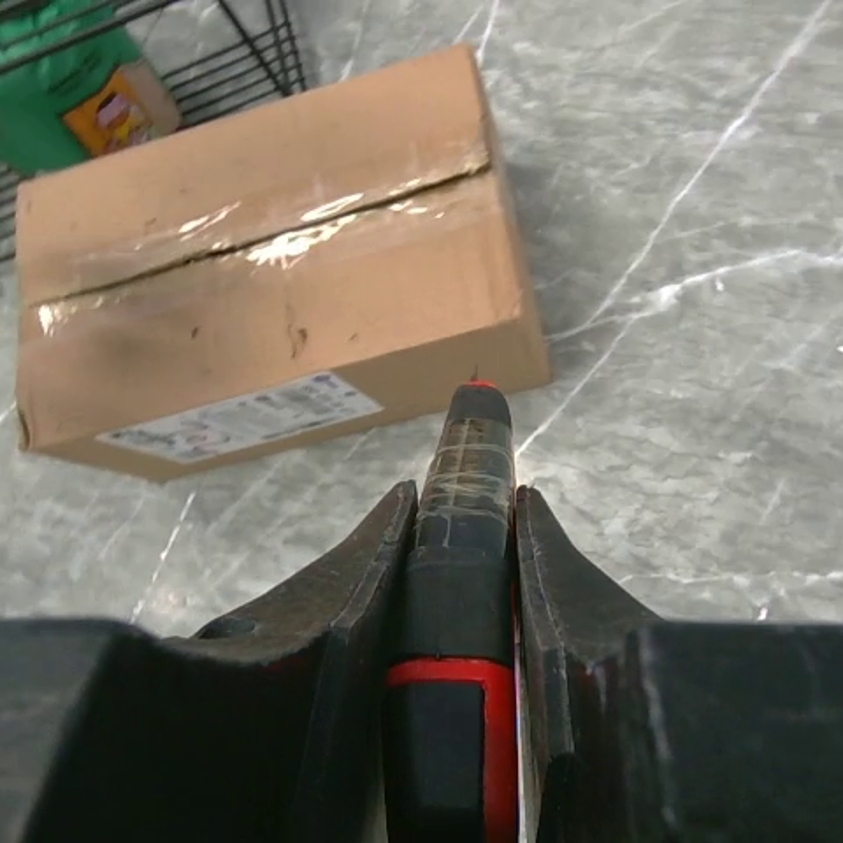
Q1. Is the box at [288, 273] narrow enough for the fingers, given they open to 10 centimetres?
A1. No.

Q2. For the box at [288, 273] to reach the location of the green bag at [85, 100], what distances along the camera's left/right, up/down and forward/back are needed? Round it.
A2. Left: 15 centimetres, up: 12 centimetres, forward: 7 centimetres.

